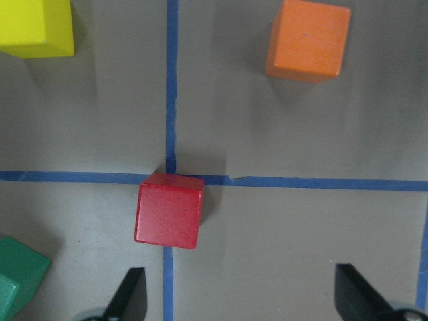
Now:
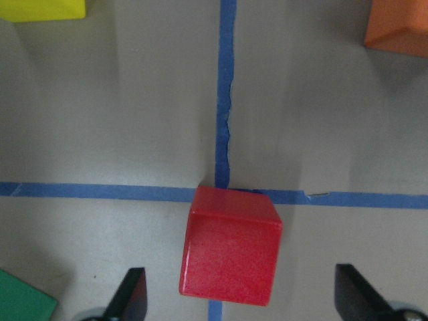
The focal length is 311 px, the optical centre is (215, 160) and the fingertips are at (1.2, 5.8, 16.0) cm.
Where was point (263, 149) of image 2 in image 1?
[199, 146]
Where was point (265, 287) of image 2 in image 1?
[192, 234]
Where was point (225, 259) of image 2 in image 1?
[164, 215]
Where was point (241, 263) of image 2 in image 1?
[175, 218]
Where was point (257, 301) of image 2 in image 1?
[187, 245]
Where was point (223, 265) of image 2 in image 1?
[163, 220]
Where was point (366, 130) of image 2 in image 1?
[269, 132]
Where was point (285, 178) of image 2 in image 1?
[216, 166]
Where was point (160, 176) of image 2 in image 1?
[126, 165]
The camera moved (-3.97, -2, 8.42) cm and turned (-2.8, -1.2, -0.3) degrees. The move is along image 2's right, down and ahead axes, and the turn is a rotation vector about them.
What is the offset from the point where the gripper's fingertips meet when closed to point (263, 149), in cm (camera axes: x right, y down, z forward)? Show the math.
Match in image 1: (199, 146)
Lens distortion: small
With the camera's turn undone = (199, 146) rotated by (2.8, 1.2, 0.3) degrees = (206, 131)
Parallax in x = 206 − 263 = -57 px
Pixels from centre = 206 − 215 = -9 px
Depth = (focal length × move right − pixels from centre × move ahead) ÷ parallax = (311 × (-3.97) − (-9) × 8.42) ÷ (-57) = (-1234.67 − (-75.78)) ÷ (-57) = -1158.89 ÷ (-57) = 20.3 cm
Right of the camera = (x − centre x) × depth ÷ focal length = (263 − 215) × 20.3 ÷ 311 = 3.1 cm
Down from the camera = (y − centre y) × depth ÷ focal length = (149 − 160) × 20.3 ÷ 311 = -0.7 cm
From the fingertips = (right, down, depth) − fingertips = (3.1, -0.7, 20.3) − (1.2, 5.8, 16.0) = (1.9, -6.5, 4.3) cm
Would the fingertips close on that exact spot? no
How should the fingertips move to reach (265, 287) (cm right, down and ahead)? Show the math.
Match in image 1: (192, 234)
Lens distortion: small
With the camera's turn undone = (192, 234) rotated by (2.8, 1.2, 0.3) degrees = (198, 218)
Parallax in y = 218 − 287 = -69 px
Pixels from centre = 218 − 160 = 58 px
Depth = (focal length × move down − pixels from centre × move ahead) ÷ parallax = (311 × (-2) − 58 × 8.42) ÷ (-69) = (-622 − 488.36) ÷ (-69) = -1110.36 ÷ (-69) = 16.1 cm
Right of the camera = (x − centre x) × depth ÷ focal length = (265 − 215) × 16.1 ÷ 311 = 2.6 cm
Down from the camera = (y − centre y) × depth ÷ focal length = (287 − 160) × 16.1 ÷ 311 = 6.6 cm
From the fingertips = (right, down, depth) − fingertips = (2.6, 6.6, 16.1) − (1.2, 5.8, 16.0) = (1.4, 0.8, 0.1) cm
Would the fingertips close on that exact spot? yes
